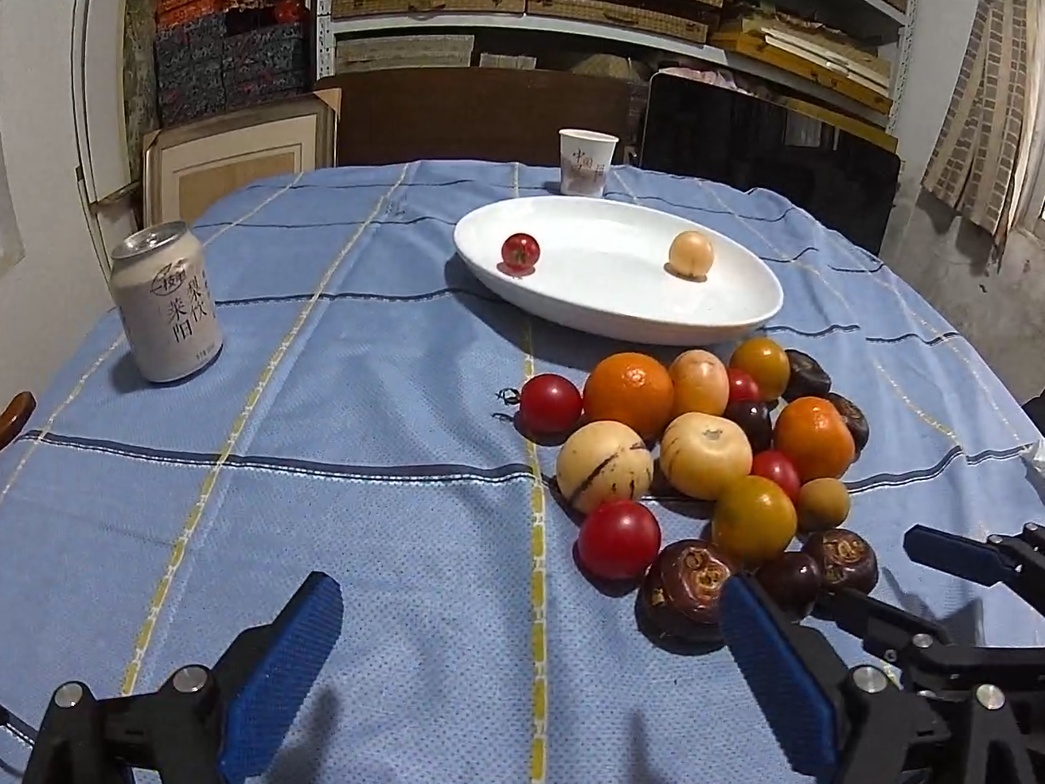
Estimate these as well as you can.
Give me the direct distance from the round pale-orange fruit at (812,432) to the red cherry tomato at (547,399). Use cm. 13.2 centimetres.
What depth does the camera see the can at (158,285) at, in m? 0.205 metres.
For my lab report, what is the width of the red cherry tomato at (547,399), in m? 0.029 metres.
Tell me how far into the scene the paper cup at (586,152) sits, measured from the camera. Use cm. 50.2 centimetres.
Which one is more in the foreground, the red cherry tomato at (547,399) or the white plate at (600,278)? The red cherry tomato.
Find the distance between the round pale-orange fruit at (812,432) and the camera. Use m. 0.210 metres.
